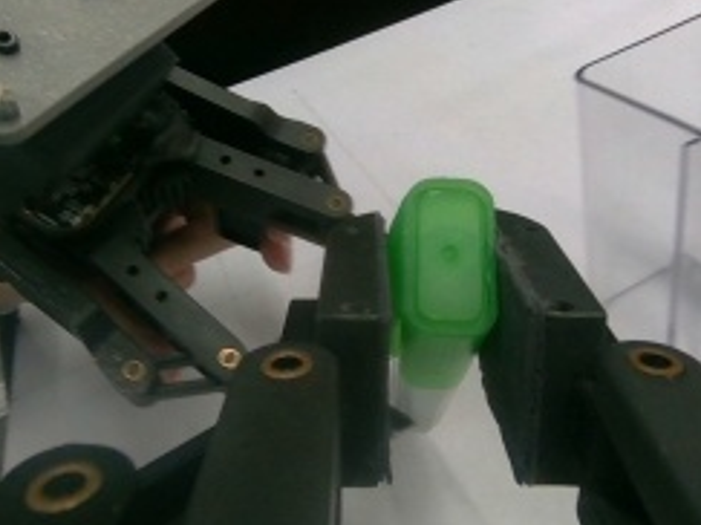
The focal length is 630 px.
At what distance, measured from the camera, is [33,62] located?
0.113 metres

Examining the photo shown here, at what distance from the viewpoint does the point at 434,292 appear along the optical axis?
0.090m

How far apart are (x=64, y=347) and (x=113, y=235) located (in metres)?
0.164

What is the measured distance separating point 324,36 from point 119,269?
87.7cm

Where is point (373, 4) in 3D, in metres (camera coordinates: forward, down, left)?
(0.974, -0.411, -0.037)

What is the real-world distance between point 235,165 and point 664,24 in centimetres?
35.2

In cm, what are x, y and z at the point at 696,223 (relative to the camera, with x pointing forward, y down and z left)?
(15.6, -1.0, -8.9)

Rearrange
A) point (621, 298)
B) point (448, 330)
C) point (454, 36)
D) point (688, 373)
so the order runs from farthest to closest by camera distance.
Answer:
point (454, 36) > point (621, 298) > point (448, 330) > point (688, 373)

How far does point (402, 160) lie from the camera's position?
0.351m

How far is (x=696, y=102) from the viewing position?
197 mm

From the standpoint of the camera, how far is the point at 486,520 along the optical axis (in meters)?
0.187

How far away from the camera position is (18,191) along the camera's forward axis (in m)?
0.151

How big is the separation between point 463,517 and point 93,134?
0.148 metres

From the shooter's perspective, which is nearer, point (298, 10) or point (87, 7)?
point (87, 7)

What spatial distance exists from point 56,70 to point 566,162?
25.7cm

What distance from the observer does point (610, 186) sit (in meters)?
0.184

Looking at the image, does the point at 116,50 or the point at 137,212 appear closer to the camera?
the point at 116,50

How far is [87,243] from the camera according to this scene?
0.528ft

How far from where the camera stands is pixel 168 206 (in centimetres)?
18.1

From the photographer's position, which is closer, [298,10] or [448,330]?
[448,330]

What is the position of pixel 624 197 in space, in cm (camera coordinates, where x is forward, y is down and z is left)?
(18.0, -1.9, -8.1)

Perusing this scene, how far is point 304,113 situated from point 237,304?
0.178m

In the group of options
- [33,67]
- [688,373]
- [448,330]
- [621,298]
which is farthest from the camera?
[621,298]
